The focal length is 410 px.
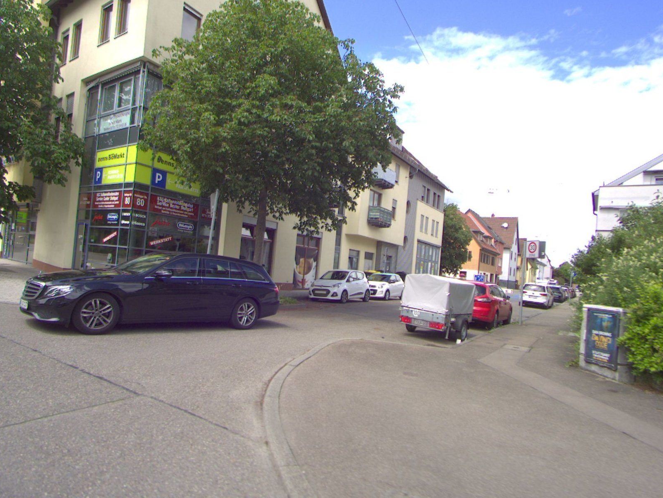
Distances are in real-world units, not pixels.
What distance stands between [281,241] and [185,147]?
10.5 meters

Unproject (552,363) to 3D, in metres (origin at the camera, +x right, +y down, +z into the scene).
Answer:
(4.18, 2.09, 7.86)

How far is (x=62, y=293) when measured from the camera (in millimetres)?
6150

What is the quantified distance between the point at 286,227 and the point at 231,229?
3718mm

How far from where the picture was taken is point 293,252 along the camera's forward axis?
21.1 metres

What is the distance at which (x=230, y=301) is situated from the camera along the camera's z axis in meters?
8.12

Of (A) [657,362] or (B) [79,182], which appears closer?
(A) [657,362]

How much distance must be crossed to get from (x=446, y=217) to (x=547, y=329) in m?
33.9

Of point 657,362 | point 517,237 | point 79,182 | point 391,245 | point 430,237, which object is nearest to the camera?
point 657,362

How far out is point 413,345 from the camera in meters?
8.53

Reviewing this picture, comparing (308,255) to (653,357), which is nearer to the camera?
(653,357)

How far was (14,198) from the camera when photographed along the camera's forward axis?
17.5m

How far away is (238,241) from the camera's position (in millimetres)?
17796

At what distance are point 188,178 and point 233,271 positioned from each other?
5096mm

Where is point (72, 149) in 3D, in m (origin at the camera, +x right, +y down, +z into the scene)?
(-9.42, -3.47, 14.61)

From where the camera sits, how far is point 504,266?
7367 cm

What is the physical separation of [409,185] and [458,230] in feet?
45.2

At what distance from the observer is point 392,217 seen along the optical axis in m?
30.2

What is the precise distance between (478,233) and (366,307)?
142ft

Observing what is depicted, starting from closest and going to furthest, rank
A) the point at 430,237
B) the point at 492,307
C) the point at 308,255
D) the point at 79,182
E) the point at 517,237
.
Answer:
the point at 492,307
the point at 79,182
the point at 308,255
the point at 430,237
the point at 517,237

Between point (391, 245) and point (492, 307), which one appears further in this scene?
point (391, 245)

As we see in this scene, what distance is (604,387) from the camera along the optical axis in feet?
20.6

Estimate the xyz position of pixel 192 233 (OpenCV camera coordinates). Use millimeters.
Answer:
(-5531, -594, 16107)
